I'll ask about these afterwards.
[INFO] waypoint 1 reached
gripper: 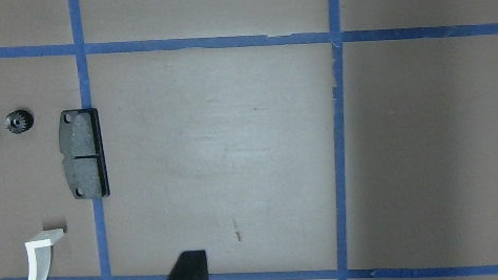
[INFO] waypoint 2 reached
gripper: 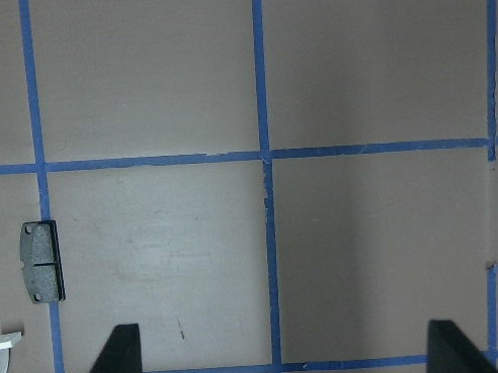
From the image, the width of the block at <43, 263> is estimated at four centimetres.
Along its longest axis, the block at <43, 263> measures nine centimetres.
